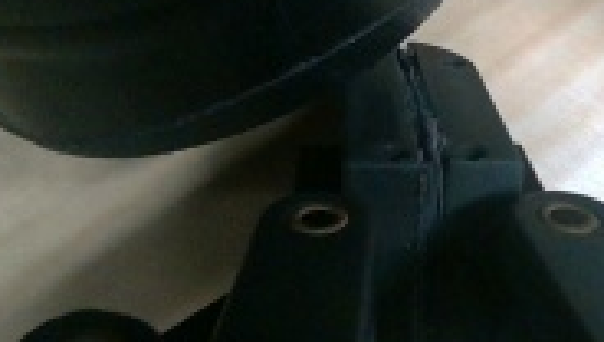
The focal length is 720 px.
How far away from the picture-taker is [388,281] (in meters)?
0.083

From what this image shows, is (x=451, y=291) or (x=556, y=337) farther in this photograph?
(x=451, y=291)

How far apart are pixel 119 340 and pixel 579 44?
88mm

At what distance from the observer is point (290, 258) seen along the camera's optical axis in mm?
69

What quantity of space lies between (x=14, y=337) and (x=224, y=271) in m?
0.032

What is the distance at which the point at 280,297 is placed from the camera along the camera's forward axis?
2.52 inches

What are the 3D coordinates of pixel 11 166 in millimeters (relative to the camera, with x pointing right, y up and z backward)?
(-45, 1, -114)

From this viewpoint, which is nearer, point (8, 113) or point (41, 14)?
point (41, 14)

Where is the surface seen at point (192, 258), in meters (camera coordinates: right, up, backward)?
(-0.017, -0.013, -0.112)

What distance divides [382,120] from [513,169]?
1.6 cm

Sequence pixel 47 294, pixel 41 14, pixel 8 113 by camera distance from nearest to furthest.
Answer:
pixel 41 14, pixel 8 113, pixel 47 294

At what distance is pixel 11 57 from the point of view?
6.5cm

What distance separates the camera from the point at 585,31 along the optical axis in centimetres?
11.5

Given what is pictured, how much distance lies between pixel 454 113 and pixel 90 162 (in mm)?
60

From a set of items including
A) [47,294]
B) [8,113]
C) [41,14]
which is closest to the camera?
[41,14]

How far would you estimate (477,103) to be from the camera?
3.37 inches

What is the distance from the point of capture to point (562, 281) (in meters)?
0.064

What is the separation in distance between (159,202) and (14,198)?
0.022m

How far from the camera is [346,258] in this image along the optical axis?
0.069 metres

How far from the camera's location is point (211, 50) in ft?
0.204

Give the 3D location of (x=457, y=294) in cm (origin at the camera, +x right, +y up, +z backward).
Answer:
(1.8, -1.4, -8.4)
